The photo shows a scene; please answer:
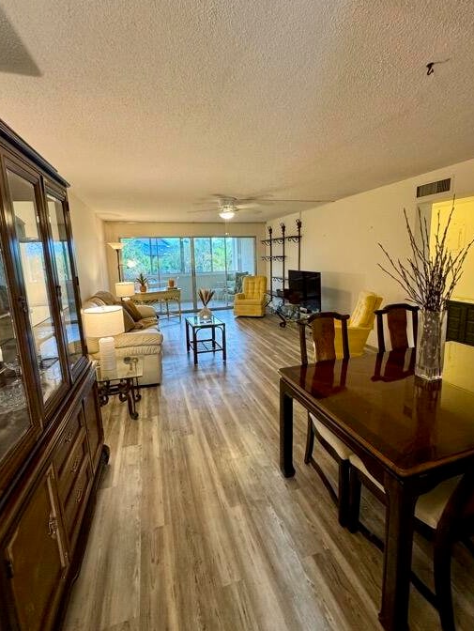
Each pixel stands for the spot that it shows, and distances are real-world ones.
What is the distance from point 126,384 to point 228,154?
2419mm

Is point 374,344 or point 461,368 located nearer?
point 461,368

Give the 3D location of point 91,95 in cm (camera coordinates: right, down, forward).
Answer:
(-82, -124, 165)

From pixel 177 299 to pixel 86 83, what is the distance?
592cm

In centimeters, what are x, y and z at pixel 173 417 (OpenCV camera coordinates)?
(-63, 100, 302)

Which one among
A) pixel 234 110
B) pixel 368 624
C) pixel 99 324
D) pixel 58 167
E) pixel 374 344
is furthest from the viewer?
pixel 374 344

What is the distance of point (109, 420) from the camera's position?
3.04 m

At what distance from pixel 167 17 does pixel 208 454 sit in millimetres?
2624

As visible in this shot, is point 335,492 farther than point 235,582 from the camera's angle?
Yes

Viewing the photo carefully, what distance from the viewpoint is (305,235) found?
651cm

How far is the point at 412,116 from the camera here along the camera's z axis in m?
1.98

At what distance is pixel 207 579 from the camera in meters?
1.54

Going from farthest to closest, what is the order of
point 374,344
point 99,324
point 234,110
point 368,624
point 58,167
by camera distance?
point 374,344 → point 58,167 → point 99,324 → point 234,110 → point 368,624

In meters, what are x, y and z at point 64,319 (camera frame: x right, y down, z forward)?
(-1.05, 0.02, 1.85)

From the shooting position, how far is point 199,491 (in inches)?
82.1

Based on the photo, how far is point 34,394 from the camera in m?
1.31

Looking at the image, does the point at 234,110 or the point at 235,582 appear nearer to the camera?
the point at 235,582

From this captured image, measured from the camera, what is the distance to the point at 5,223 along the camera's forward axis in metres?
1.16

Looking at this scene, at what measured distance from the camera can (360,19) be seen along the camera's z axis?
1.13m

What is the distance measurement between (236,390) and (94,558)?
6.77ft

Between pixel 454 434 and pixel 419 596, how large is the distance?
827 millimetres

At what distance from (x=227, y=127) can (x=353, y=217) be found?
3.49m

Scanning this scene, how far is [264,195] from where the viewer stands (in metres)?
4.63
